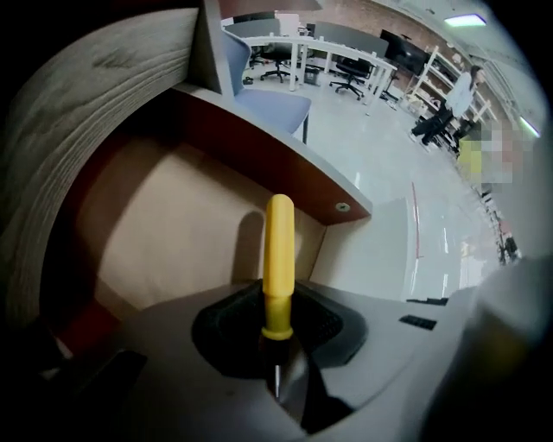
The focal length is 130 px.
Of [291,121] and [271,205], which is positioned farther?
[291,121]

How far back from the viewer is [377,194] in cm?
84.6

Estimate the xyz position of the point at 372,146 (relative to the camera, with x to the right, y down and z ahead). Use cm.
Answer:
(100.3, -74.2, 105.8)

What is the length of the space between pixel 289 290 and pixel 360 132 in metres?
1.723

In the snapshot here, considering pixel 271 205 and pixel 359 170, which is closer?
pixel 271 205

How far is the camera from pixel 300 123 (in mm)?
446

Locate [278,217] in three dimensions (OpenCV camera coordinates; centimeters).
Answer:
(0.2, 0.0, 9.7)

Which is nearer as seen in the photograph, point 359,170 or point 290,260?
point 290,260

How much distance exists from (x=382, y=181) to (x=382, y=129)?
3.430 feet

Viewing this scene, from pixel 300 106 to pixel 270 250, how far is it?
2.174 ft

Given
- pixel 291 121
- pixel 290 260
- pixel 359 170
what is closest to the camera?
pixel 290 260

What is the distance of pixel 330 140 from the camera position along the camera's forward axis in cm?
103.6

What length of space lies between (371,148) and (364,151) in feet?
0.438

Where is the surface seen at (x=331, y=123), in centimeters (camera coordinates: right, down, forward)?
(60.1, -102.6, 115.5)

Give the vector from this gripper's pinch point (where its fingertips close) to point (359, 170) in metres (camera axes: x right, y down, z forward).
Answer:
(0.680, -0.443, 0.810)

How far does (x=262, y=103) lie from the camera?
46.9 cm

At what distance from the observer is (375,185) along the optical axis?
2.873ft

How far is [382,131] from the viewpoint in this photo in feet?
3.961

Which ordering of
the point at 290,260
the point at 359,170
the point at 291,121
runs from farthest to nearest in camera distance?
the point at 359,170, the point at 291,121, the point at 290,260

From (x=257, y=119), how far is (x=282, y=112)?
54.1 cm

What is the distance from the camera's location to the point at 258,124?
69mm

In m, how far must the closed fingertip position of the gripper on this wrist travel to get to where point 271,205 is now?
0.065

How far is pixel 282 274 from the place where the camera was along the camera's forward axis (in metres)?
0.087

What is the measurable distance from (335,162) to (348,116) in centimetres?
98.0

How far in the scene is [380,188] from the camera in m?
0.868
